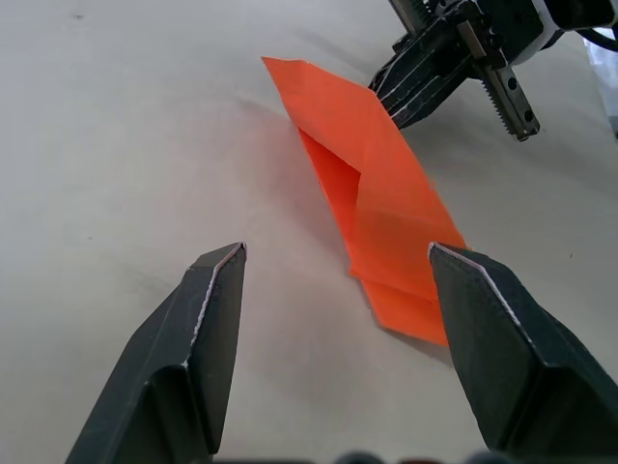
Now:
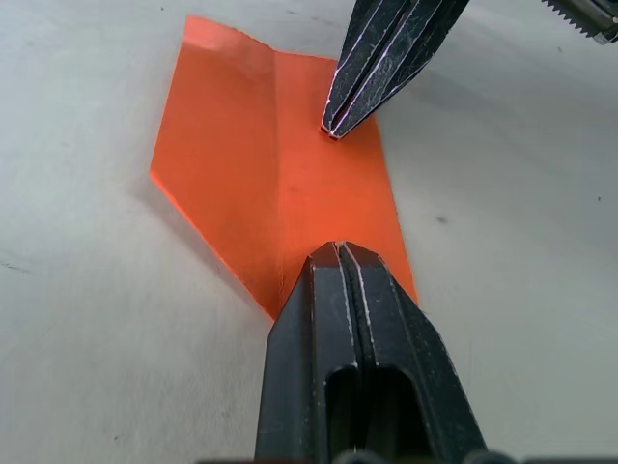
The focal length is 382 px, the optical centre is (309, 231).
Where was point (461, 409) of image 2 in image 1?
on the gripper
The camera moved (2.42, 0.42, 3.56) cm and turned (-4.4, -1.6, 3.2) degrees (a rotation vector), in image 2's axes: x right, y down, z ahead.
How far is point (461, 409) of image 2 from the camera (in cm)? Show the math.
In image 1: it moves with the camera, so can't triangulate
Depth ~ 5.6 cm
